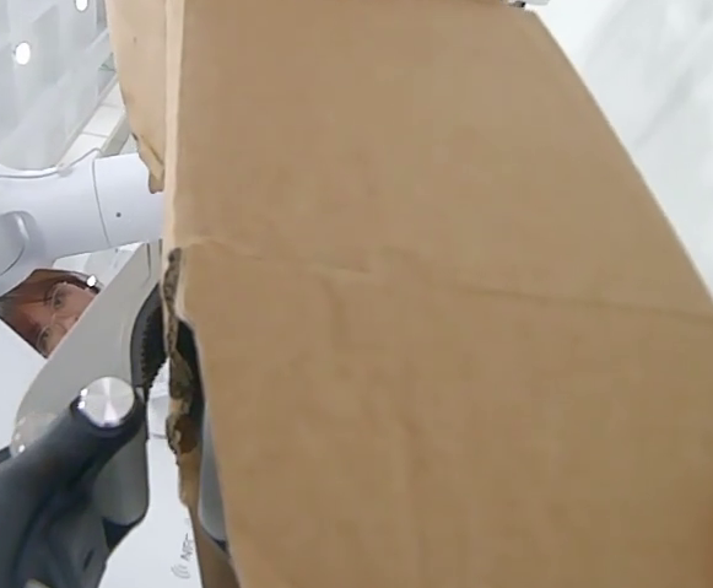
Between the surface at (114, 564) and the surface at (593, 355), the distance is 348 mm.
Measured from the camera, the surface at (203, 200) is 92 mm away.
Relative to the camera, the surface at (354, 442) sits at a depth of 79 mm.
